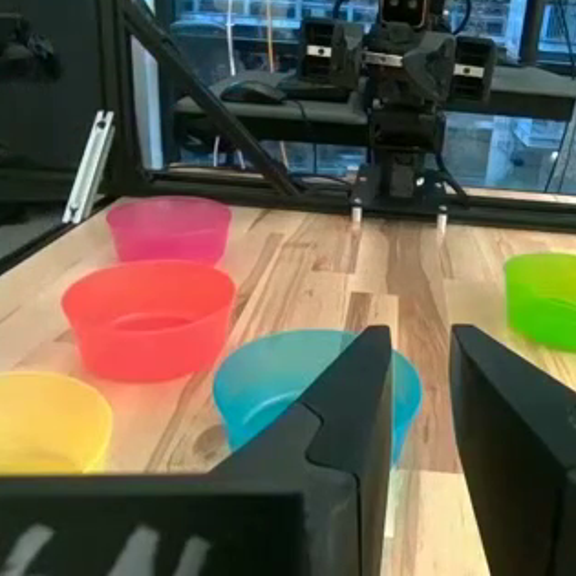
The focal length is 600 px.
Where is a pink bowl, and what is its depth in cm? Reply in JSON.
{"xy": [174, 216], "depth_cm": 63.8}
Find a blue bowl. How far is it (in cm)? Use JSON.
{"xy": [264, 375], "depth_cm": 37.7}
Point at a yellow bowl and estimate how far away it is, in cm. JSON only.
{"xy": [13, 423], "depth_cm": 32.6}
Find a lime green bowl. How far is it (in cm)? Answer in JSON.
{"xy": [553, 304], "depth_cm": 47.1}
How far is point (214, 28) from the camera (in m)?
3.400
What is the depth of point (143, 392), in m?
0.393
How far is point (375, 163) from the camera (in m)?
0.759
